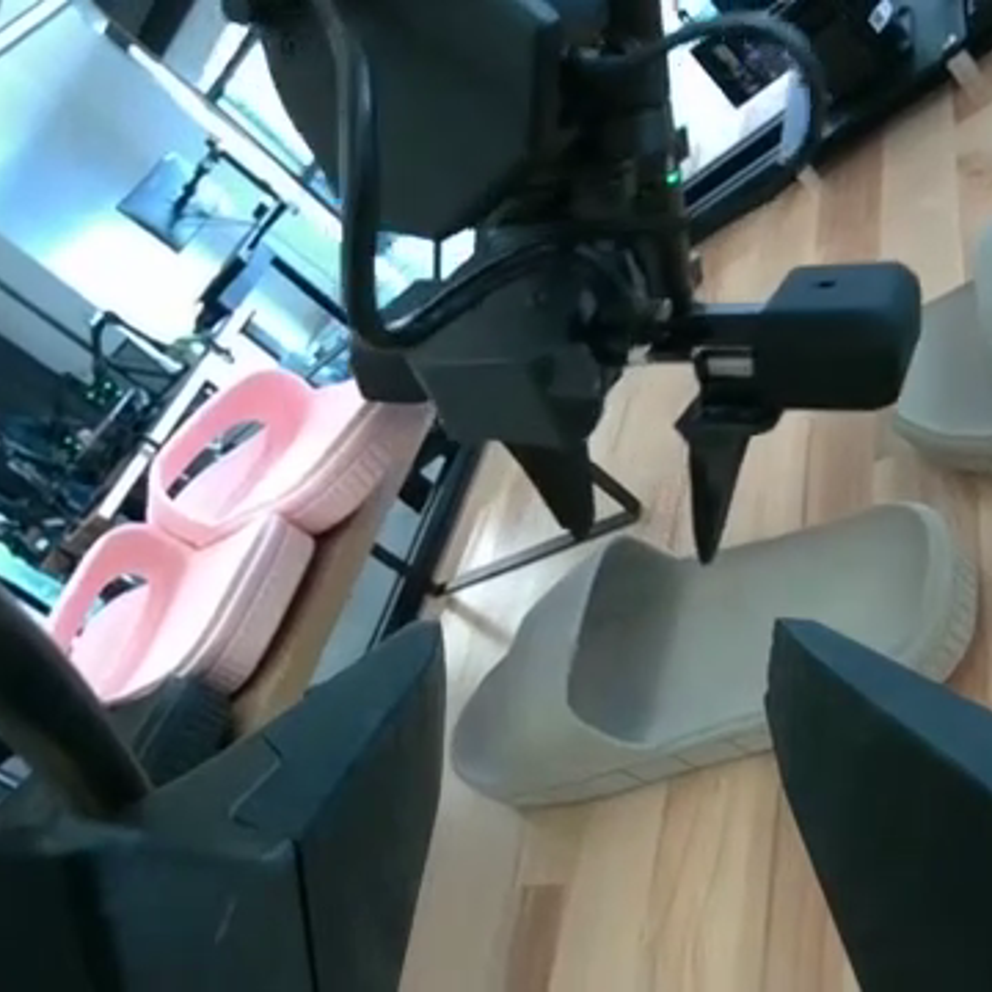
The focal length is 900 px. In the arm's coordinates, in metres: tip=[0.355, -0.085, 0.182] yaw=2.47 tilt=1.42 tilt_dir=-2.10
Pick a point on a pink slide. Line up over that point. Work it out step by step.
Pink slide: pixel (307, 469)
Where the gripper would land: right of the picture
Error right in the picture ≈ -0.147 m
Error up in the picture ≈ 0.235 m
Picture right, in the arm's axes = (cos(yaw), sin(yaw)) = (cos(2.47), sin(2.47)) = (-0.783, 0.622)
Picture up, in the arm's axes = (-sin(yaw), cos(yaw)) = (-0.622, -0.783)
Move = error right * picture right + error up * picture up = -0.147 * (-0.783, 0.622) + 0.235 * (-0.622, -0.783) = (-0.031, -0.275) m
Target = tip + move = (0.355, -0.085) + (-0.031, -0.275) = (0.324, -0.360) m
Length of the move = sqrt((-0.031)^2 + (-0.275)^2) = 0.277 m
Already lined up (within 0.02 m)? 0.277 >= 0.02, so no
